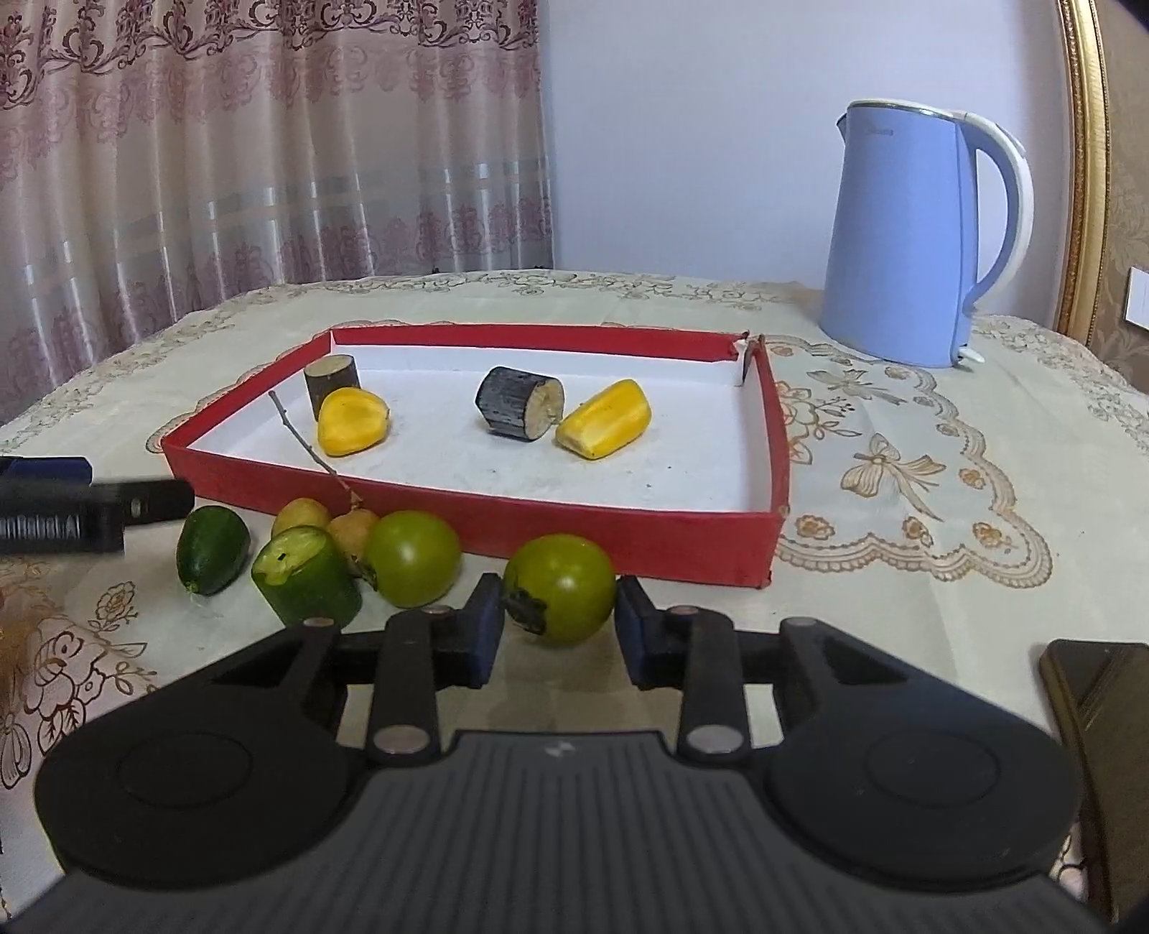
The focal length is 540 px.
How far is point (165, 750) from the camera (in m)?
0.044
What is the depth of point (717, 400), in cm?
32.2
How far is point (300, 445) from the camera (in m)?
0.300
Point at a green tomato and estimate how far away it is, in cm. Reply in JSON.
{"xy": [561, 588], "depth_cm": 13.3}
